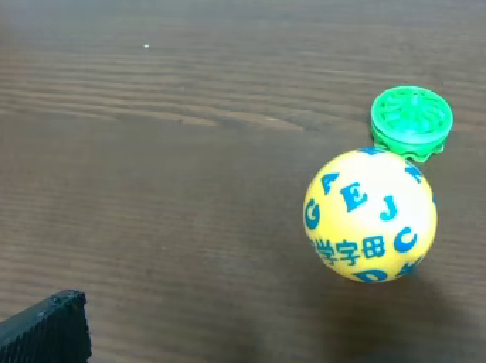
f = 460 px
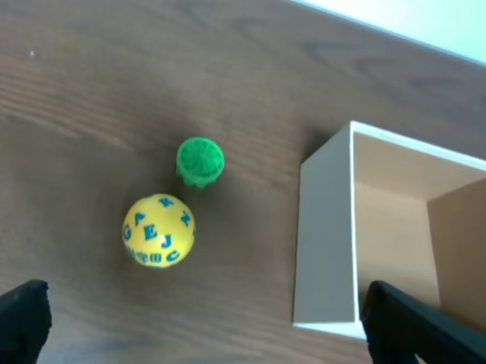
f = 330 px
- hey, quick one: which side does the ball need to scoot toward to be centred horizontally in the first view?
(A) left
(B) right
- (A) left
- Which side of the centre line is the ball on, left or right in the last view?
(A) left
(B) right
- (A) left
